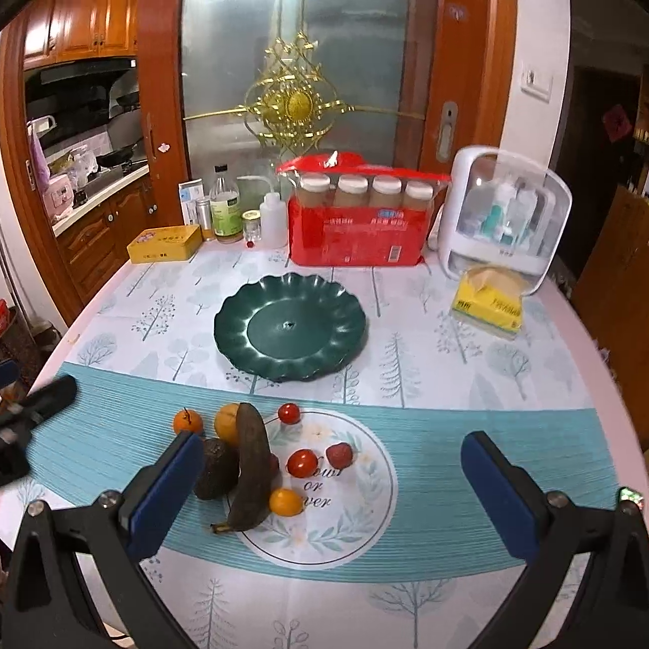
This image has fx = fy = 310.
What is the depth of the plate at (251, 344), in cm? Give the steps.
Real span ~ 24.5 cm
Edge pixels: (213, 330), (368, 324)
Apparent span = sqrt((368 - 213)**2 + (330 - 324)**2) = 155 px
Depth = focal length * real span / apparent span = 310 * 24.5 / 155 = 49.0 cm
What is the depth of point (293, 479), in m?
0.33
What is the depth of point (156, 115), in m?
0.52
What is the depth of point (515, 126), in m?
0.50
